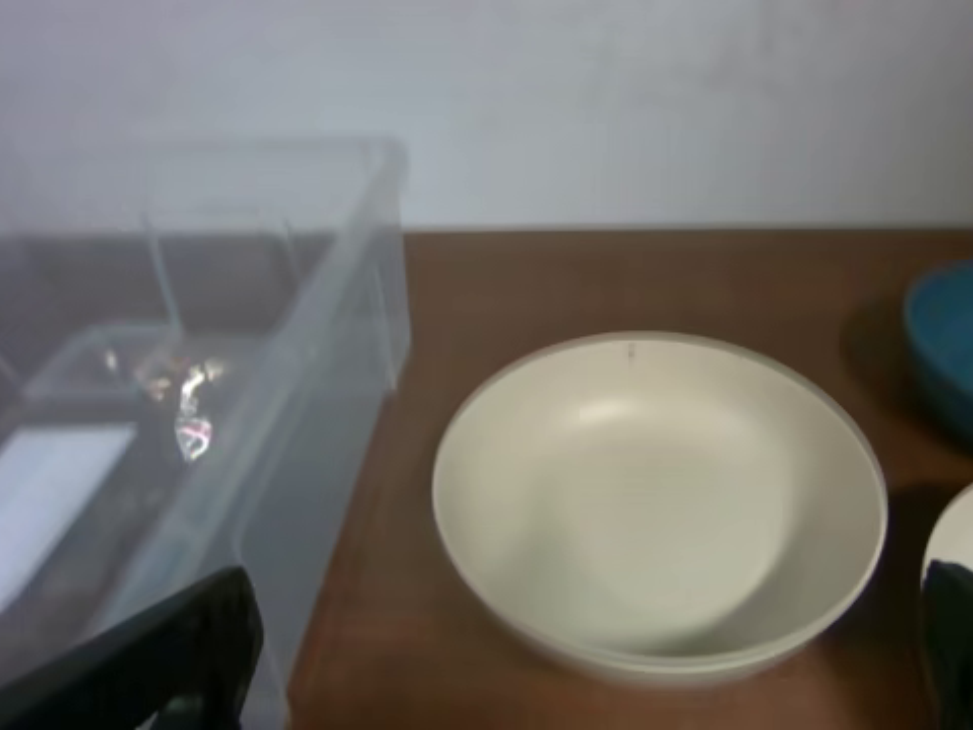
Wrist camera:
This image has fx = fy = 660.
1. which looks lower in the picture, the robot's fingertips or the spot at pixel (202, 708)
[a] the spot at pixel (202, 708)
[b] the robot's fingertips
a
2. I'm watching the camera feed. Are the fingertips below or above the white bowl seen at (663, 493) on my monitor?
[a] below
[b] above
a
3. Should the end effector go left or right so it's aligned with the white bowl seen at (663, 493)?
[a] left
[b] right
b
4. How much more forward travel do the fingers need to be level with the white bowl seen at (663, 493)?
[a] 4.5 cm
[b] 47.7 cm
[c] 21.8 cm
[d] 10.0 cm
c
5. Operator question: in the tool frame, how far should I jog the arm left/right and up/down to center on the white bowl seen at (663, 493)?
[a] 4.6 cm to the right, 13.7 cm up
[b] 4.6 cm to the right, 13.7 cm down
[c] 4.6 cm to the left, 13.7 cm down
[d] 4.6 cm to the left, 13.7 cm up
b
